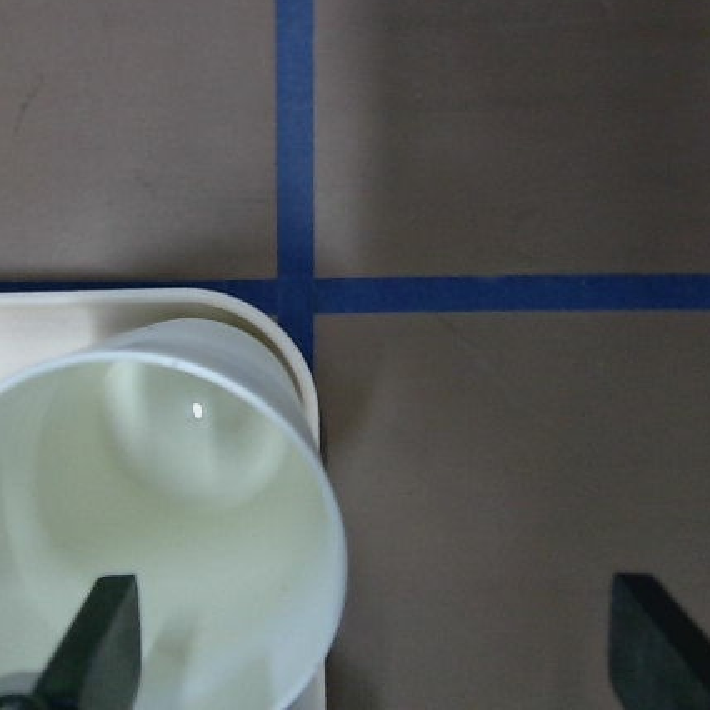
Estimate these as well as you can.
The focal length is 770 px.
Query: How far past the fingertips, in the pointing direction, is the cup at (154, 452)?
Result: 52mm
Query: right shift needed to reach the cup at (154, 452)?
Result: no
